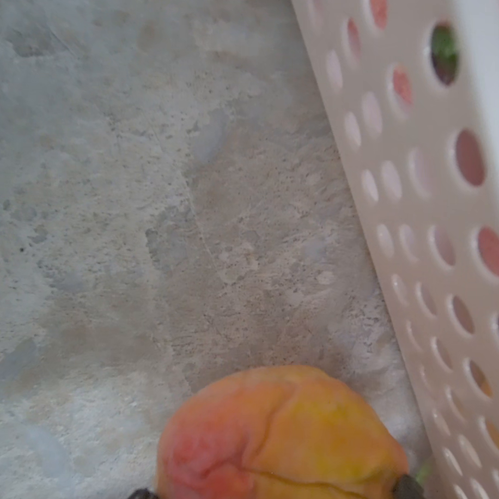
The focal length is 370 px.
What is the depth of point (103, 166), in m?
0.11
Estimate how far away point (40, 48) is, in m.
0.10
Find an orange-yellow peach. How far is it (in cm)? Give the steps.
Pixel: (279, 431)
Edges: (158, 484), (393, 484)
Span in pixels = 393 − 158 = 235 px
Actual span ≈ 5.8 cm
Distance = focal length × actual span ÷ span in pixels = 370 × 5.8 ÷ 235 = 9.1 cm
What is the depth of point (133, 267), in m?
0.12
